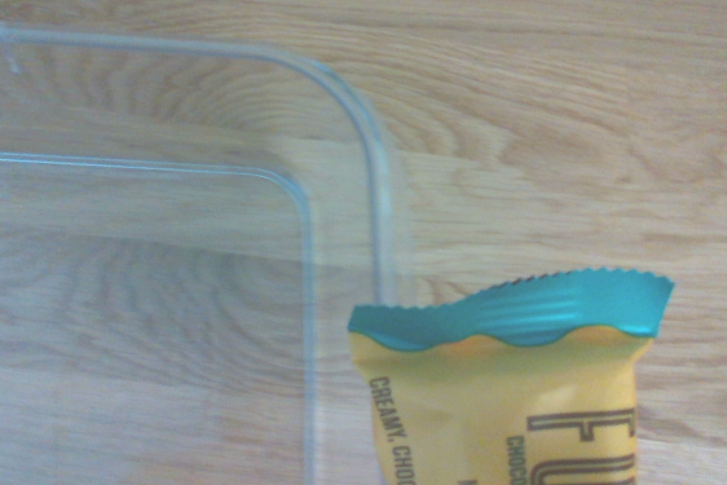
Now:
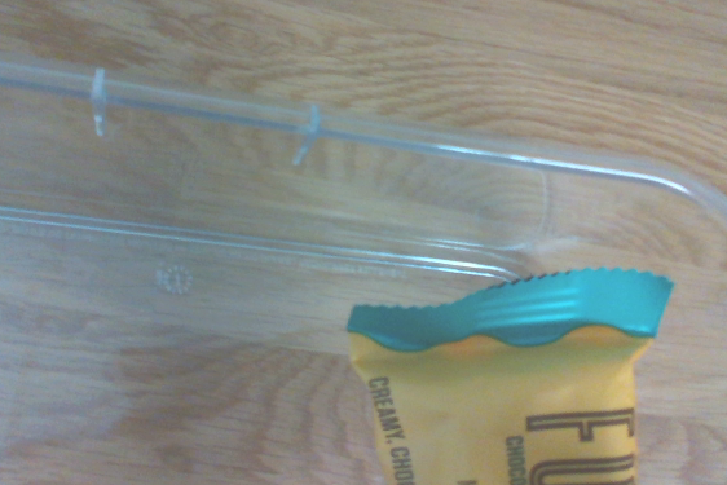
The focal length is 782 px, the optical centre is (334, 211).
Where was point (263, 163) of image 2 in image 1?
[62, 102]
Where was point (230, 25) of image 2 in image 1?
[34, 5]
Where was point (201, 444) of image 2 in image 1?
[20, 306]
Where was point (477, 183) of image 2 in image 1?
[238, 104]
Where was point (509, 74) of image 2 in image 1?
[261, 21]
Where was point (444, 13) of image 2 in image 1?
out of view
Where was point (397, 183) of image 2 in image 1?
[171, 109]
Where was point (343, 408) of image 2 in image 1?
[132, 276]
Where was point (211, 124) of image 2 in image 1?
[21, 78]
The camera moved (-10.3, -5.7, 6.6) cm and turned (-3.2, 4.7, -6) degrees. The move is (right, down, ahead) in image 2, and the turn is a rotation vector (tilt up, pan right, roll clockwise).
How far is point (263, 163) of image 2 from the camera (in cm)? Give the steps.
Same point in image 1: (62, 102)
Lens distortion: small
With the camera's turn undone = (62, 102) rotated by (3.2, -4.7, 6) degrees = (1, 20)
Disparity in x = 1 - 263 = -262 px
Pixels from centre = 1 - 334 = -333 px
Depth = (focal length · move right - pixels from centre · move ahead) / disparity = (782 · (-10.3) - (-333) · 6.6) / (-262) = (-8054.6 - (-2197.8)) / (-262) = -5856.8 / (-262) = 22.4 cm
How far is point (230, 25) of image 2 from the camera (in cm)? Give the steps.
Same point in image 1: (34, 5)
Lens distortion: small
With the camera's turn undone = (34, 5) rotated by (3.2, -4.7, 6) degrees = (-21, -86)
Disparity in x = -21 - 230 = -251 px
Pixels from centre = -21 - 334 = -355 px
Depth = (focal length · move right - pixels from centre · move ahead) / disparity = (782 · (-10.3) - (-355) · 6.6) / (-251) = (-8054.6 - (-2343)) / (-251) = -5711.6 / (-251) = 22.8 cm
